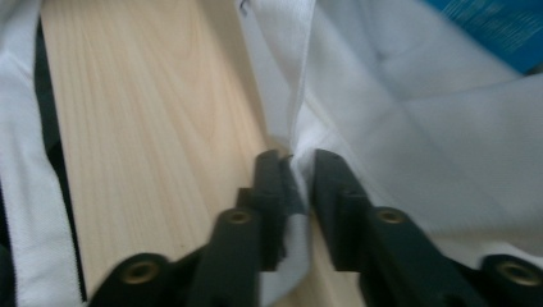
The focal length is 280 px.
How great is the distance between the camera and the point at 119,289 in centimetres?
5.3

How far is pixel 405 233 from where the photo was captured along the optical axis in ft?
0.205

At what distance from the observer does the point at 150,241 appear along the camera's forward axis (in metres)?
0.102

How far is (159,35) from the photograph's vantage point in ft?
0.507

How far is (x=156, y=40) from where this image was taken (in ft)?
0.504

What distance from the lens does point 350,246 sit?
0.246ft

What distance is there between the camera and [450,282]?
0.051 m

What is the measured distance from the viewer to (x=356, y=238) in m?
0.074
